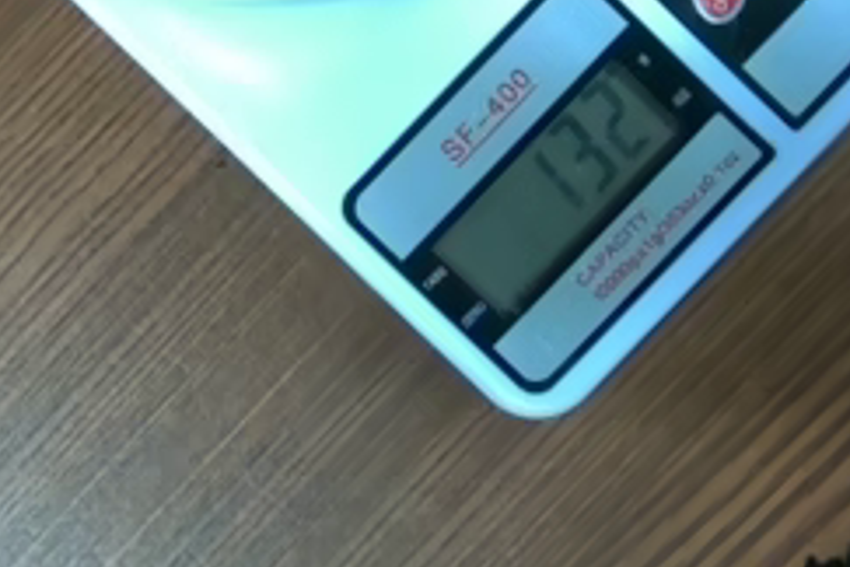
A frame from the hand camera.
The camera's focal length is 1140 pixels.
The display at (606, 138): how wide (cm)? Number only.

2.1

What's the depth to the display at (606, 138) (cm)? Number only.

22.2

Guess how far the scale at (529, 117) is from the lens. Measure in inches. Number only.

8.8

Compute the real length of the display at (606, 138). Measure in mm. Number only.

51

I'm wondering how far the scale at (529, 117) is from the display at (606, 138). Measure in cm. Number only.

1.6

